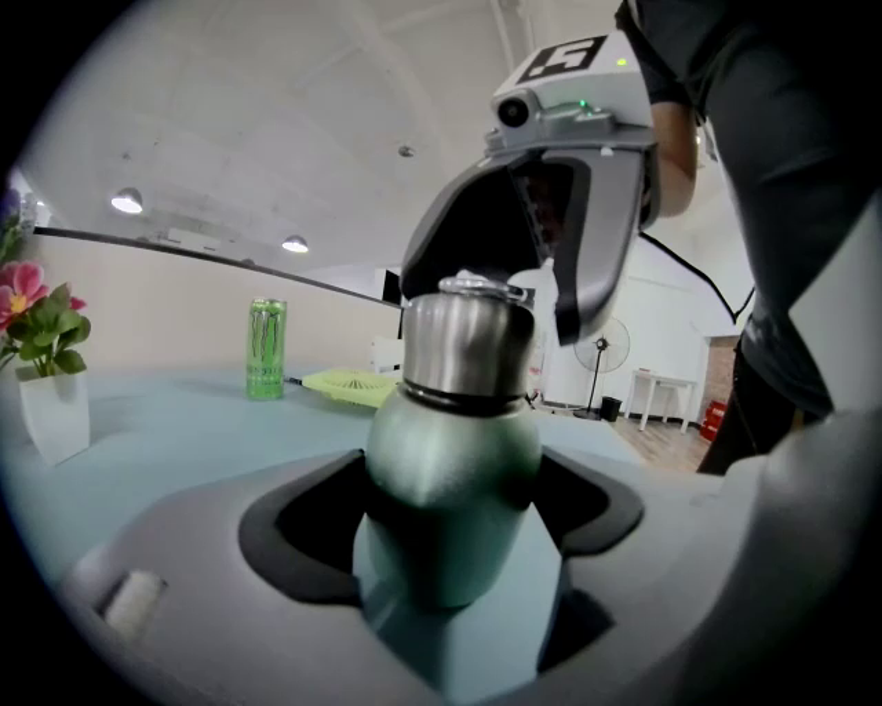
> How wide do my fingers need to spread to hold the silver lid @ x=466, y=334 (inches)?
Roughly 2.1 inches.
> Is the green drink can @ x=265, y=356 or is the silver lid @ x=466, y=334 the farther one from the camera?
The green drink can.
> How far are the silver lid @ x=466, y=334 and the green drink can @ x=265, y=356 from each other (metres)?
Roughly 0.318 metres.
